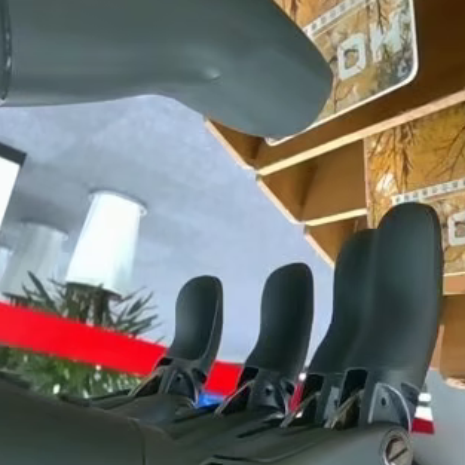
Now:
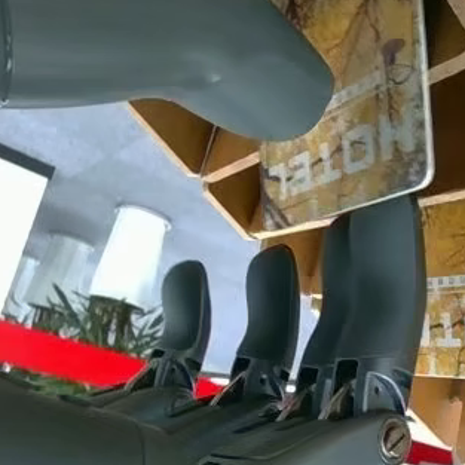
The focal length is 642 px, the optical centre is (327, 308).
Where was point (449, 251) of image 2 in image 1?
[432, 164]
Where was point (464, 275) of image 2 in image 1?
[446, 183]
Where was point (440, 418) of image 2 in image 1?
hidden
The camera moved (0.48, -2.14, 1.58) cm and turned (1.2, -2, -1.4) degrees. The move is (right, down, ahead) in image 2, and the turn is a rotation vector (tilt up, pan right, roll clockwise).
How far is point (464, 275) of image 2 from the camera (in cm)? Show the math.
Same point in image 1: (446, 183)
Lens distortion: small
Without the rotation = (446, 183) rotated by (-1.2, 2, 1.4) degrees = (472, 199)
Shift in y = 199 - 275 = -76 px
Pixels from centre = 199 - 308 = -109 px
Depth = (focal length * move down - pixels from centre * move ahead) / shift = (642 * (-2.14) - (-109) * 1.58) / (-76) = (-1373.88 - (-172.22)) / (-76) = -1201.66 / (-76) = 15.8 cm
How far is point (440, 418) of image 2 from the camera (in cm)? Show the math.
Same point in image 1: hidden, so can't triangulate
Depth: about 22.7 cm
